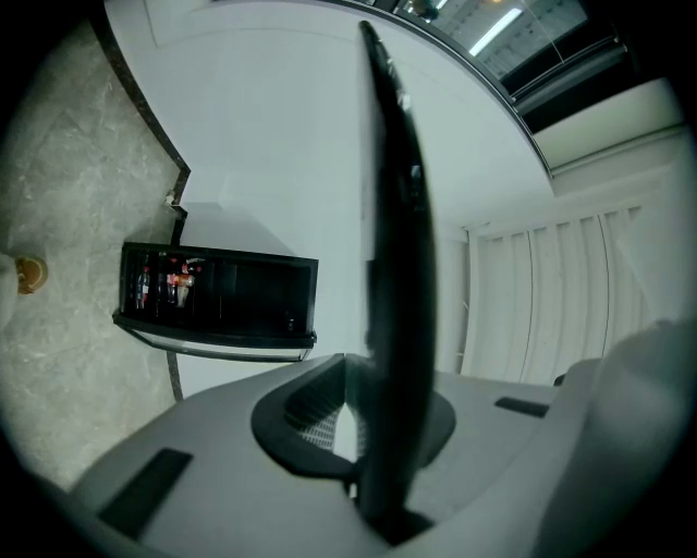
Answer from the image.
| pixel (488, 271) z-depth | 1.5 m |
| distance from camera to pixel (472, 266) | 1.5 m |
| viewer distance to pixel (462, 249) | 1.6 m |
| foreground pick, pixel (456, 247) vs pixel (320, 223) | pixel (320, 223) |
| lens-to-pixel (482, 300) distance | 1.4 m |
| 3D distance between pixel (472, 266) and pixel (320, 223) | 1.6 m |
